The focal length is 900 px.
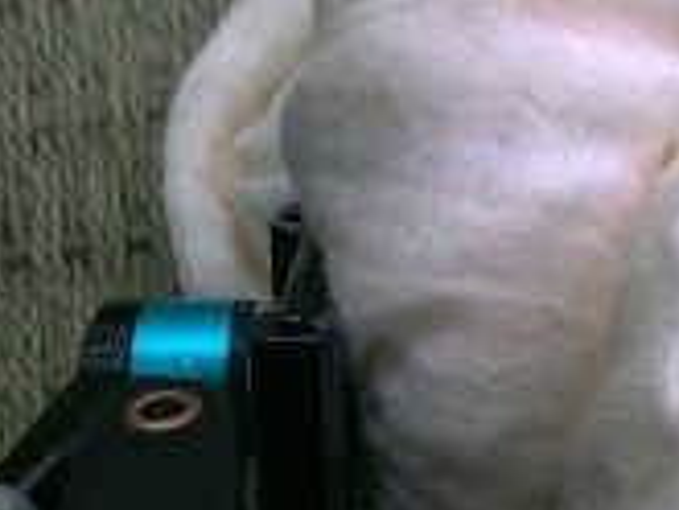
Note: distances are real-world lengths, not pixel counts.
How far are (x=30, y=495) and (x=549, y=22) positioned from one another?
0.201ft

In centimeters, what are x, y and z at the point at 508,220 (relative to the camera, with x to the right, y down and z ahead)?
(1.6, -0.3, 8.3)

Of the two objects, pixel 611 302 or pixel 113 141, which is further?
pixel 113 141

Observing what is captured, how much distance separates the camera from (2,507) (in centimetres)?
6.9

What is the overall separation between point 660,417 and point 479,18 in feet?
0.131

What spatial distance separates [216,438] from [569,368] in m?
0.033

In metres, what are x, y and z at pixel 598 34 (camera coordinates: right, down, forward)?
(0.025, -0.021, 0.083)

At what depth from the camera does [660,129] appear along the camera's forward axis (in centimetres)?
8.4

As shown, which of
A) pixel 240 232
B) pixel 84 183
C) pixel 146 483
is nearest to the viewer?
pixel 146 483

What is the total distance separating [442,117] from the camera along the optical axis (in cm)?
8.4

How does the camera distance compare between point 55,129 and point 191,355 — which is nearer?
point 191,355

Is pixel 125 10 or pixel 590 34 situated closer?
pixel 590 34

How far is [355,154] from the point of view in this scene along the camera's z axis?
87mm

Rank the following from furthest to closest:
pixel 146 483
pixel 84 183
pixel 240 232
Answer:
pixel 84 183 → pixel 240 232 → pixel 146 483

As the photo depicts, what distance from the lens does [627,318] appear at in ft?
0.258

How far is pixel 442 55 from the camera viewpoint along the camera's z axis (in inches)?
3.31

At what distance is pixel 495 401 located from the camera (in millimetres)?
82

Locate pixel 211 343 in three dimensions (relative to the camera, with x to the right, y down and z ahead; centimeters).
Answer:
(-1.2, 0.8, 8.4)

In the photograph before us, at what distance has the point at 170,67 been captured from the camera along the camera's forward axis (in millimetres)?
155

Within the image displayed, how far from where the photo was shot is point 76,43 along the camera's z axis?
0.517ft

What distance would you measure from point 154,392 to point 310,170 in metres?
0.028

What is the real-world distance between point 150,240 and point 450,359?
0.080 m

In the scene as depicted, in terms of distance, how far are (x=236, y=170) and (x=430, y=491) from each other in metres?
0.056
